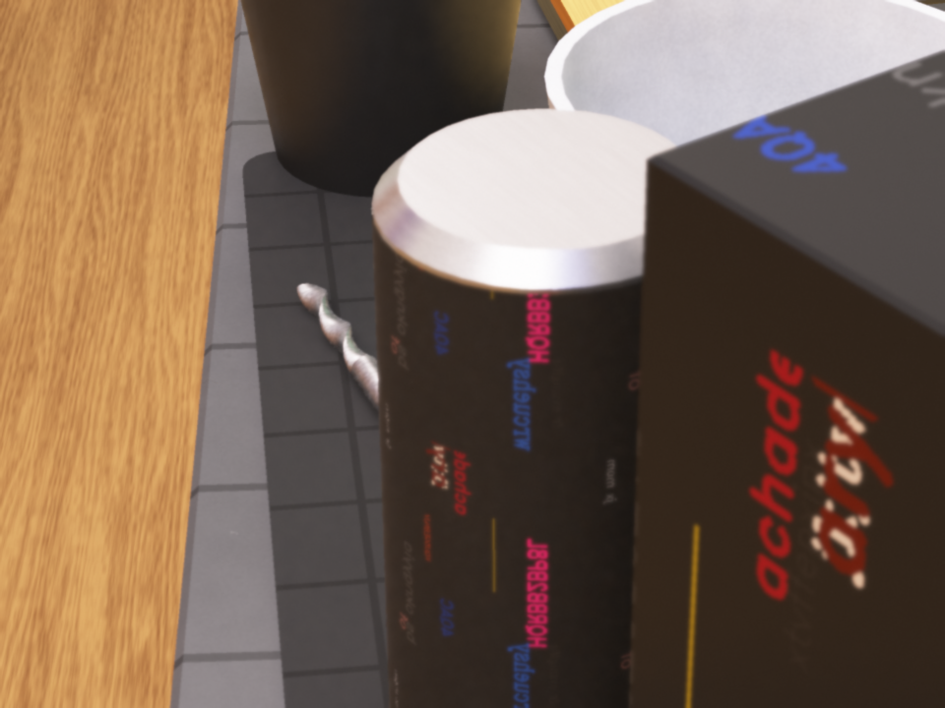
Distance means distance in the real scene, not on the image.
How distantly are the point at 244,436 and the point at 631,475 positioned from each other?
0.649ft

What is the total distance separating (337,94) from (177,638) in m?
0.179

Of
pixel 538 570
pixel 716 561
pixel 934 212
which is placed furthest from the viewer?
pixel 538 570

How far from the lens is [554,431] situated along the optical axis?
0.375 m

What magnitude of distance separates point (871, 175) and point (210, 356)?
304 mm

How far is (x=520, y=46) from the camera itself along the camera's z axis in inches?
28.96

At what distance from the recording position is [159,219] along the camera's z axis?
2.558 meters

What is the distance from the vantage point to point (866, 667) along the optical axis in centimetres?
31.4

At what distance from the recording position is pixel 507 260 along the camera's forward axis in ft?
1.192

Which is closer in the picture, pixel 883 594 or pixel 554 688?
pixel 883 594

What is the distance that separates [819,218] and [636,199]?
75mm

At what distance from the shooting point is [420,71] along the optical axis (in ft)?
2.070

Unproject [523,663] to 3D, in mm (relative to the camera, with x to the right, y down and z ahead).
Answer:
(8, 49, 399)

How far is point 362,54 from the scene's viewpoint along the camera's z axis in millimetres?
626

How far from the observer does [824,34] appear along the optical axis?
0.518 meters

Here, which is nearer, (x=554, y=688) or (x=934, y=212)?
(x=934, y=212)

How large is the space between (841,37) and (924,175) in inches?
8.29

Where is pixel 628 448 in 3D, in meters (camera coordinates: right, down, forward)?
(0.024, 0.014, 0.380)

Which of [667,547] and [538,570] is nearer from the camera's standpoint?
[667,547]

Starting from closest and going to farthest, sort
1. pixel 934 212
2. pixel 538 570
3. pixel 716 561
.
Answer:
pixel 934 212 < pixel 716 561 < pixel 538 570

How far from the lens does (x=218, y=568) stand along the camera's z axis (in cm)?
52.4

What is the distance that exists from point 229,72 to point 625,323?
2514 mm

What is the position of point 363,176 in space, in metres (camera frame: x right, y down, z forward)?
(-0.028, -0.046, 0.651)
